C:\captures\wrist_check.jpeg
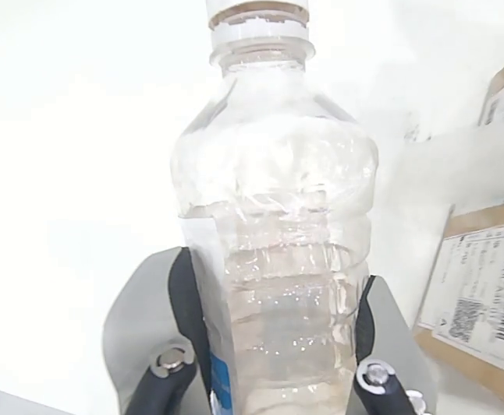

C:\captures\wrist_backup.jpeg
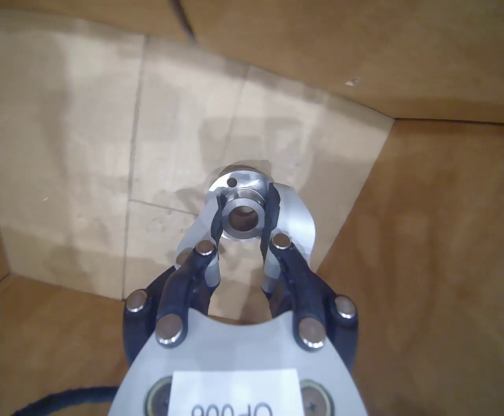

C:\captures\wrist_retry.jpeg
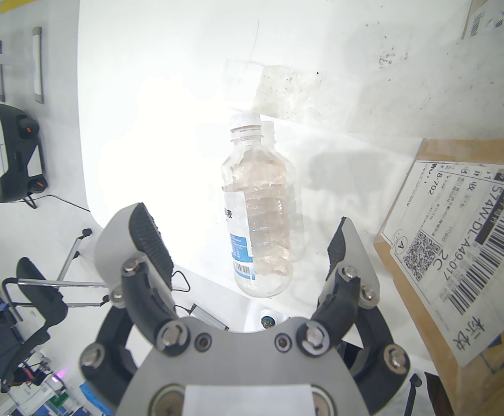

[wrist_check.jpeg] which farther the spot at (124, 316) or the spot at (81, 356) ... The spot at (81, 356)
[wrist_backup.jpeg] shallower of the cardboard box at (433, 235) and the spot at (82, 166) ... The cardboard box at (433, 235)
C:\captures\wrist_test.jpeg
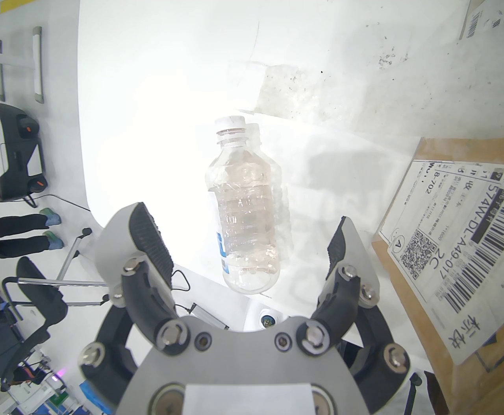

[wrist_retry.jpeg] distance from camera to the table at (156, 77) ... 9 in
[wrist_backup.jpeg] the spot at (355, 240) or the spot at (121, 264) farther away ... The spot at (121, 264)
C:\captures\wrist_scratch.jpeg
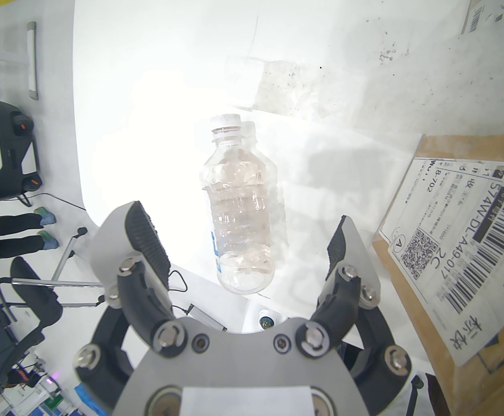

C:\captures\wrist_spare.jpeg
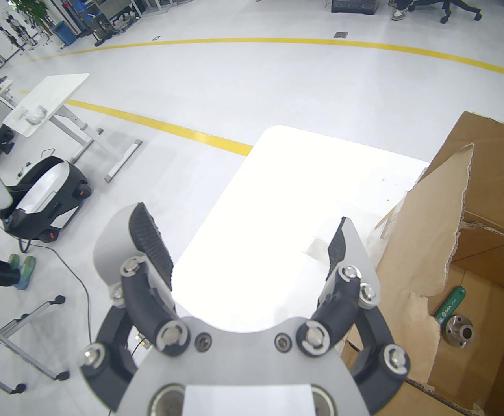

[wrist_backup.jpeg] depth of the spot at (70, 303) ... 6 in
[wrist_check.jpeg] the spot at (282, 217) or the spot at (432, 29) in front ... The spot at (282, 217)
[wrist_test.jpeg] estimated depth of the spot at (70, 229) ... 59 in
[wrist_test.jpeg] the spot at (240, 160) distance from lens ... 7 in
